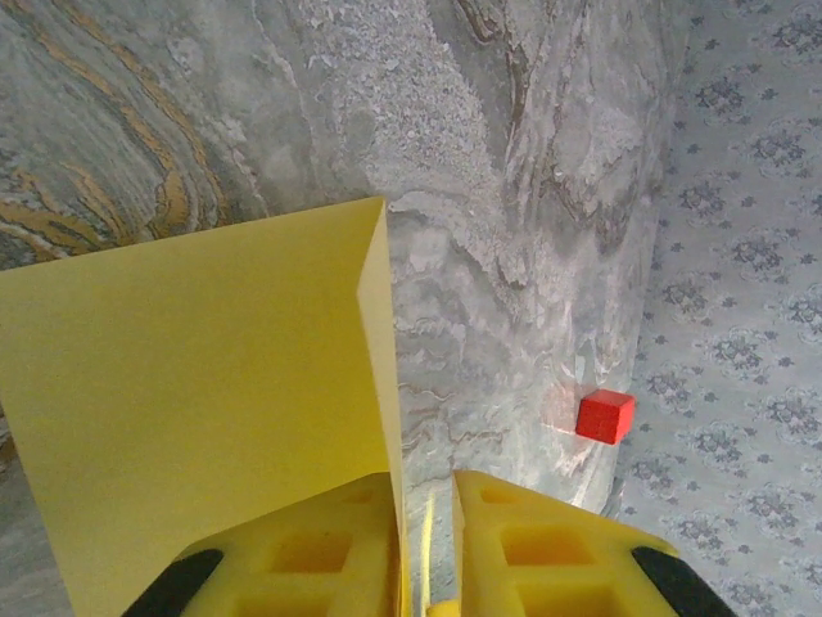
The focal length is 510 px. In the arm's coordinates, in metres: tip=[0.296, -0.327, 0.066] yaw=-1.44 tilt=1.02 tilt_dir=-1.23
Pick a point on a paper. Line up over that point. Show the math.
Paper: pixel (198, 382)
Spot straight below the gripper: (275, 439)
Gap right in the image ≈ -0.015 m
Gap up in the image ≈ 0.019 m
Image right, in the arm's axes = (cos(yaw), sin(yaw)) = (cos(-1.44), sin(-1.44)) = (0.130, -0.991)
Image up, in the arm's axes = (-sin(yaw), cos(yaw)) = (0.991, 0.130)
Move = gap right × image right + gap up × image up = -0.015 × (0.130, -0.991) + 0.019 × (0.991, 0.130) = (0.017, 0.017) m
Goal = tip + move = (0.296, -0.327) + (0.017, 0.017) = (0.313, -0.310) m
Length of the move = √(0.017² + 0.017²) = 0.024 m
Lined up to begin with (within 0.02 m)? 0.024 ≥ 0.02, so no
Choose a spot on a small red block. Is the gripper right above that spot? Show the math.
Small red block: pixel (606, 411)
Spot straight below the gripper: (275, 439)
Gap right in the image ≈ 0.299 m
Gap up in the image ≈ -0.119 m (measured in the arm's xy plane; from this camera angle, the point appears above the landing spot)
Image right, in the arm's axes = (cos(yaw), sin(yaw)) = (cos(-1.44), sin(-1.44)) = (0.130, -0.991)
Image up, in the arm's axes = (-sin(yaw), cos(yaw)) = (0.991, 0.130)
Move = gap right × image right + gap up × image up = 0.299 × (0.130, -0.991) + (-0.119) × (0.991, 0.130) = (-0.079, -0.312) m
Goal = tip + move = (0.296, -0.327) + (-0.079, -0.312) = (0.217, -0.639) m
Length of the move = √((-0.079)² + (-0.312)²) = 0.322 m
Lined up (within 0.02 m)? 0.322 ≥ 0.02, so no
